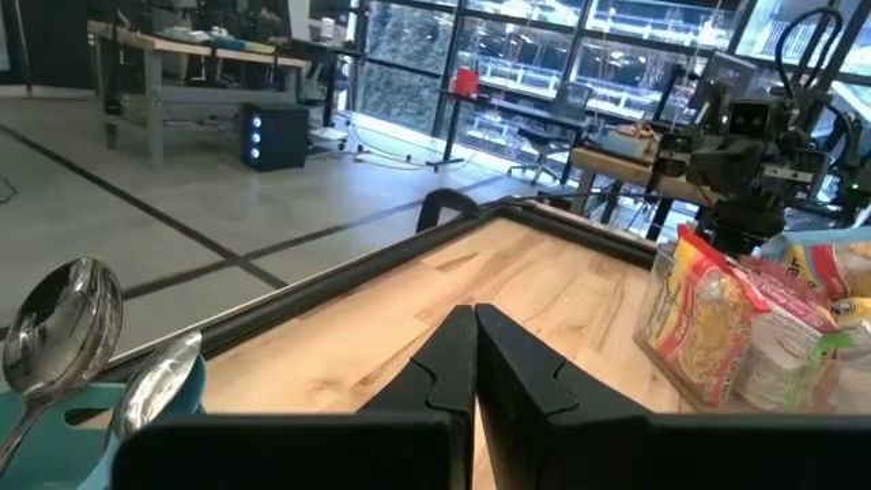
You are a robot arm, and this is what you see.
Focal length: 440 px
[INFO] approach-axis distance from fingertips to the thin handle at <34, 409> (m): 0.06
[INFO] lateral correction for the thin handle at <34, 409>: left
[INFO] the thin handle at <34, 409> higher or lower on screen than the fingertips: lower
